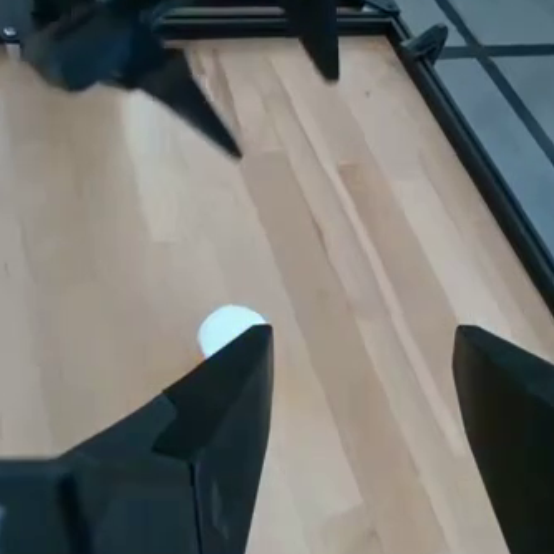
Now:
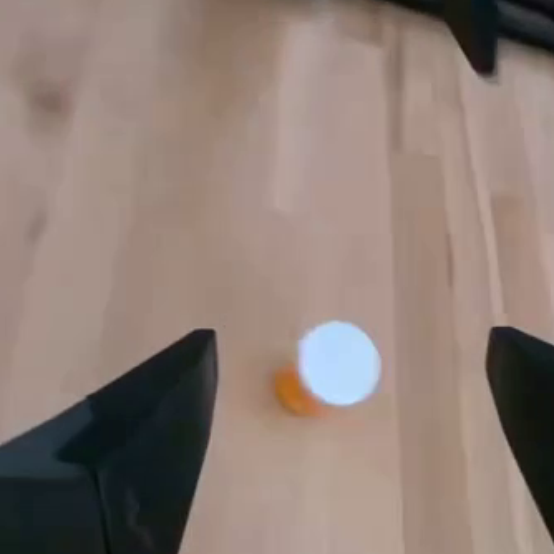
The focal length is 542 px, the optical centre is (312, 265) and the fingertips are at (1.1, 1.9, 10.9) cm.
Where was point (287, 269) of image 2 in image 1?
[177, 280]
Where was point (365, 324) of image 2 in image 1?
[249, 301]
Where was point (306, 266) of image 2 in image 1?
[192, 273]
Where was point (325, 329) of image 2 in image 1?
[216, 314]
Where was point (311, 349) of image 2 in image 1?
[207, 332]
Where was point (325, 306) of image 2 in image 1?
[217, 296]
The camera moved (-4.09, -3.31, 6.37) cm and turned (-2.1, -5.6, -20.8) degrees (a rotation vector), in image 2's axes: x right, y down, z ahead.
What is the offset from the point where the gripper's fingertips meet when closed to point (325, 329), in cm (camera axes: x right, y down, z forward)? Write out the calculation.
Same point in image 1: (216, 314)
Lens distortion: small
Corrected for the turn = (216, 314) rotated by (2.1, 5.6, 20.8) degrees = (261, 267)
Parallax in x = 261 - 325 = -64 px
Pixels from centre = 261 - 312 = -51 px
Depth = (focal length * move right - pixels from centre * move ahead) / parallax = (542 * (-4.09) - (-51) * 6.37) / (-64) = (-2216.78 - (-324.87)) / (-64) = -1891.91 / (-64) = 29.6 cm
Right of the camera = (x - centre x) * depth / focal length = (325 - 312) * 29.6 / 542 = 0.7 cm
Down from the camera = (y - centre y) * depth / focal length = (329 - 265) * 29.6 / 542 = 3.5 cm
From the fingertips = (right, down, depth) - fingertips = (0.7, 3.5, 29.6) - (1.1, 1.9, 10.9) = (-0.4, 1.6, 18.7) cm
Would the fingertips close on that exact spot? no
